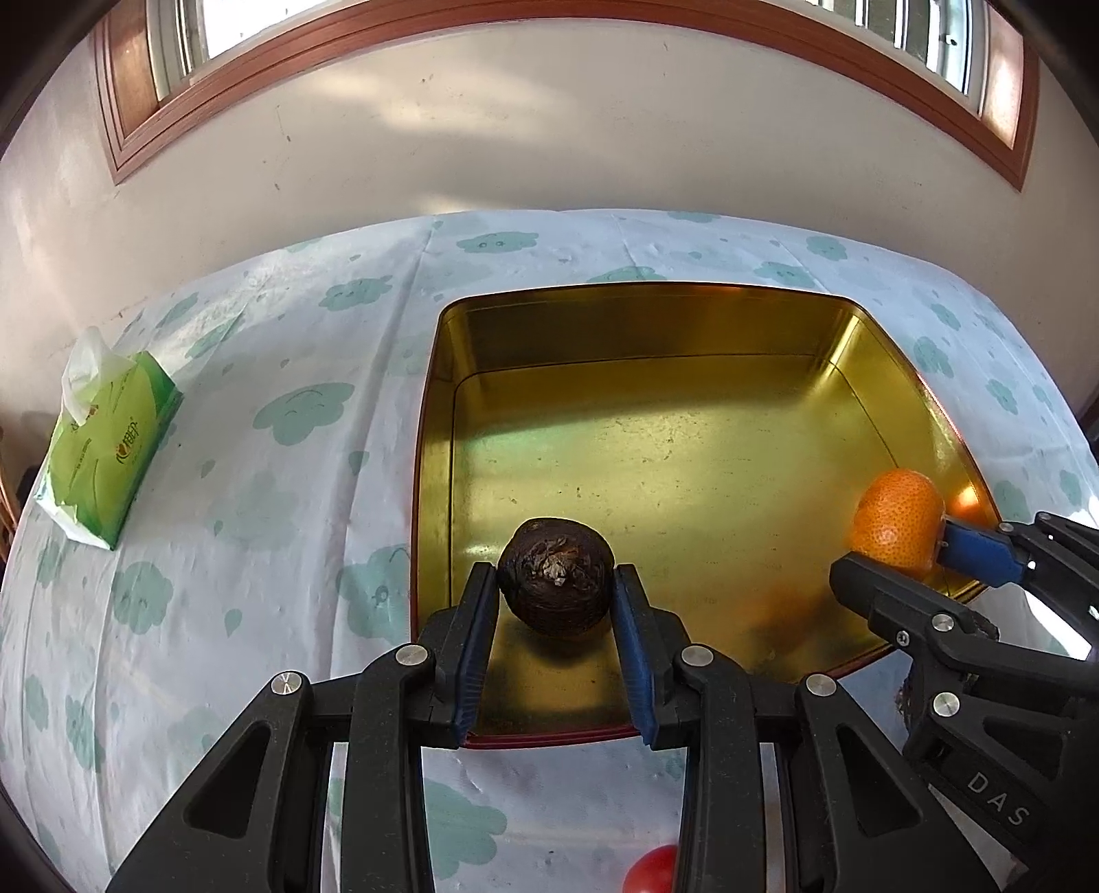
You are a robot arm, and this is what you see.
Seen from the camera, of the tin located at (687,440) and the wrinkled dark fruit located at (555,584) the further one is the tin.
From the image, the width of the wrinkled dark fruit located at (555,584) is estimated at 3.3 cm.
